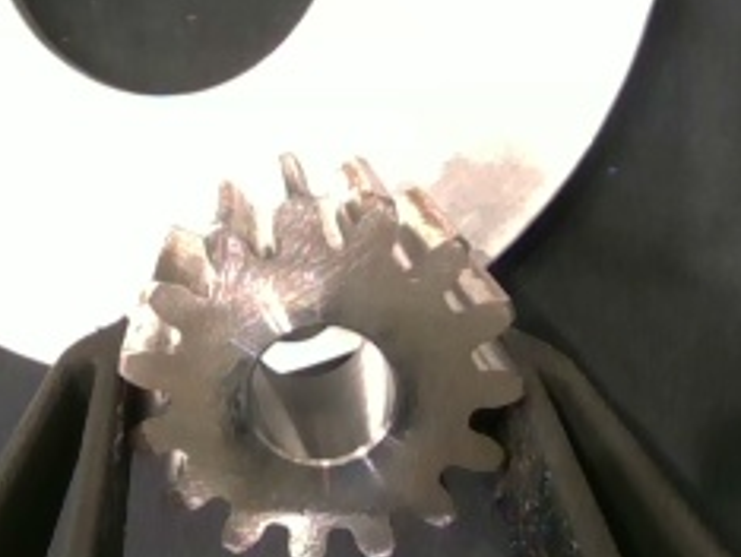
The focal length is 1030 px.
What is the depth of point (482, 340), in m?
0.103
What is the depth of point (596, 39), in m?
0.137
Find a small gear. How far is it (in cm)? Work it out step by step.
Position in the image: (324, 441)
Edges: (182, 499), (461, 237)
Span in pixels = √((461 - 182)² + (499 - 237)²) = 383 px
Physical span ≈ 4.1 cm
Distance from the camera = focal length · physical span / span in pixels = 1030 · 4.1 / 383 = 11.0 cm
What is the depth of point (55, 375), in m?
0.108
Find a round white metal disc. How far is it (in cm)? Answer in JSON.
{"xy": [7, 175], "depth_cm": 15.6}
